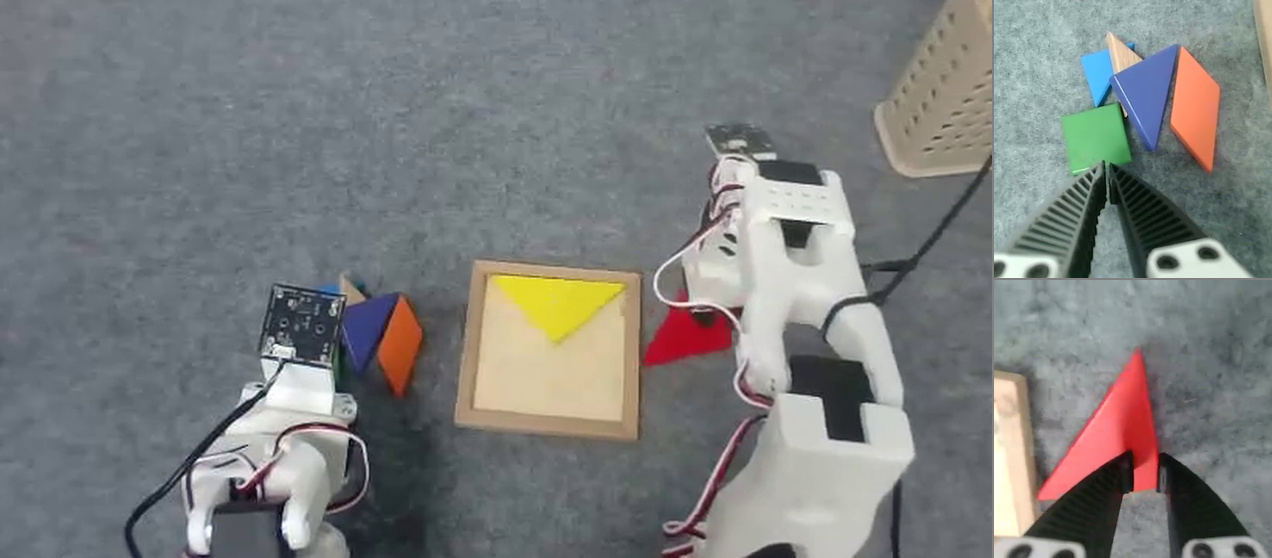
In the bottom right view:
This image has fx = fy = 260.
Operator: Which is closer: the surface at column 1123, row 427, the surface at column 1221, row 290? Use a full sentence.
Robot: The nearer to the camera, of the surface at column 1123, row 427 and the surface at column 1221, row 290, is the surface at column 1221, row 290.
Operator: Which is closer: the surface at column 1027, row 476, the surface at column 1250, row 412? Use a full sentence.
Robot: The nearer to the camera, of the surface at column 1027, row 476 and the surface at column 1250, row 412, is the surface at column 1250, row 412.
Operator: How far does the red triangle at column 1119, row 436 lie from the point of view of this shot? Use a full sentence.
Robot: The red triangle at column 1119, row 436 is at a depth of 117mm.
